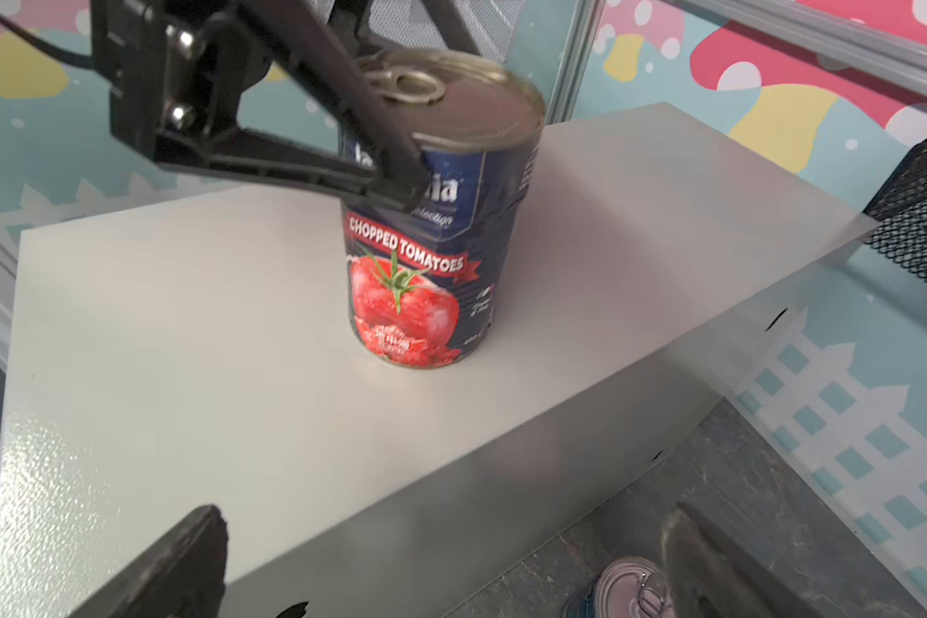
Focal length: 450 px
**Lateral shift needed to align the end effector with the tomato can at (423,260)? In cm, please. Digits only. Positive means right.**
-0.6

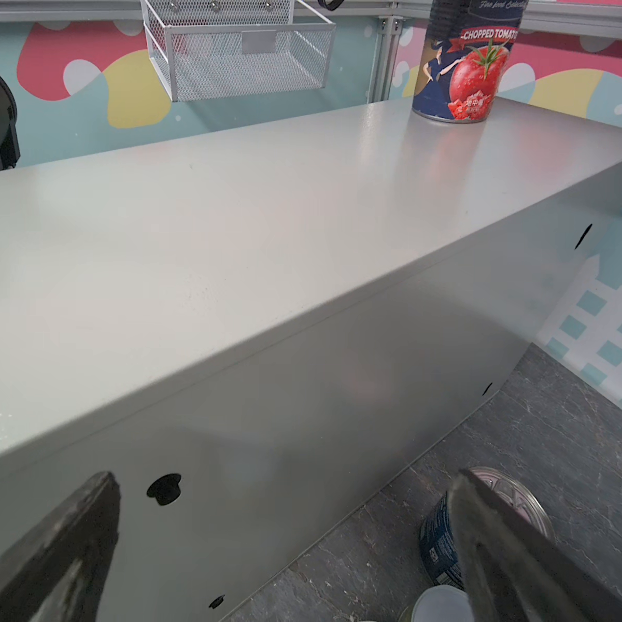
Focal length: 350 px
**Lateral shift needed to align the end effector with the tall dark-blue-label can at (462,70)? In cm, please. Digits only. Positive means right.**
+15.8

